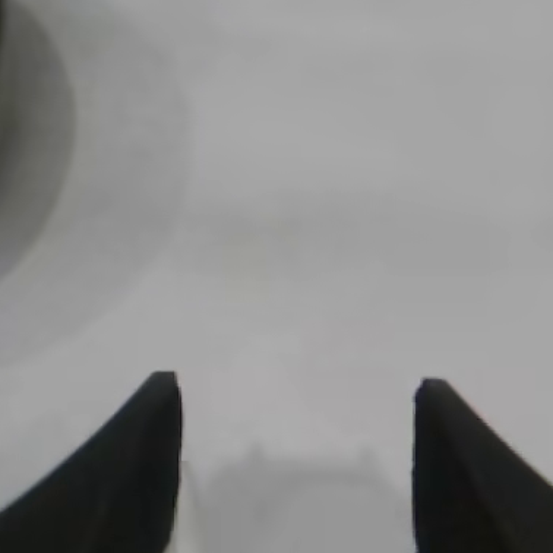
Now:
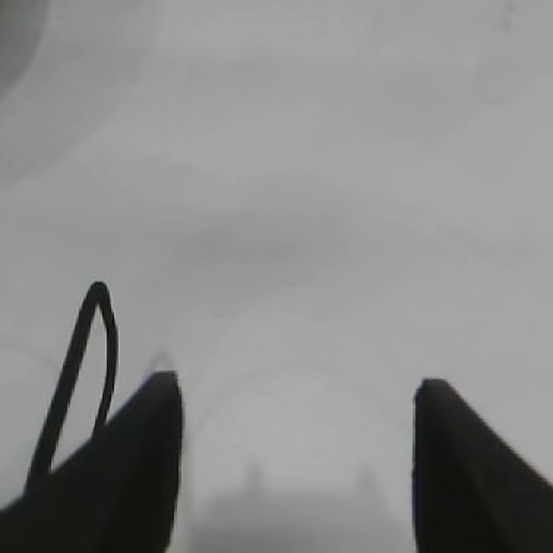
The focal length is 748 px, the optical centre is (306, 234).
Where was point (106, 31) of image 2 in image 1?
[120, 209]
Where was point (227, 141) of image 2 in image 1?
[253, 342]
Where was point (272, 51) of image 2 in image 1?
[302, 233]
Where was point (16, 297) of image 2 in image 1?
hidden
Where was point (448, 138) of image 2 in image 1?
[497, 339]
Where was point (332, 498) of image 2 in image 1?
out of view
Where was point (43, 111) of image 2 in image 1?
[51, 308]
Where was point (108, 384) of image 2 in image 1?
out of view
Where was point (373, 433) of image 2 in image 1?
out of view
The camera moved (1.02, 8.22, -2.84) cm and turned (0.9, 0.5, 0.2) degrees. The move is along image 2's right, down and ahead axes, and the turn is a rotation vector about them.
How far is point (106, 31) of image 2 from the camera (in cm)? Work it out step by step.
Same point in image 1: (120, 209)
Lens distortion: small
Without the rotation = (120, 209) rotated by (-0.9, -0.5, -0.2) degrees = (113, 221)
Shift in y = 221 - 31 = 190 px
Pixels from centre = 221 - 234 = -13 px
Depth = (focal length * move down - pixels from centre * move ahead) / shift = (748 * 8.22 - (-13) * (-2.84)) / 190 = (6148.56 - 36.92) / 190 = 6111.64 / 190 = 32.2 cm
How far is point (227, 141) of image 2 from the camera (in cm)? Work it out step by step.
Same point in image 1: (253, 342)
Lens distortion: small
Without the rotation = (253, 342) rotated by (-0.9, -0.5, -0.2) degrees = (247, 354)
Shift in y = 354 - 141 = 213 px
Pixels from centre = 354 - 234 = 120 px
Depth = (focal length * move down - pixels from centre * move ahead) / shift = (748 * 8.22 - 120 * (-2.84)) / 213 = (6148.56 - (-340.8)) / 213 = 6489.36 / 213 = 30.5 cm
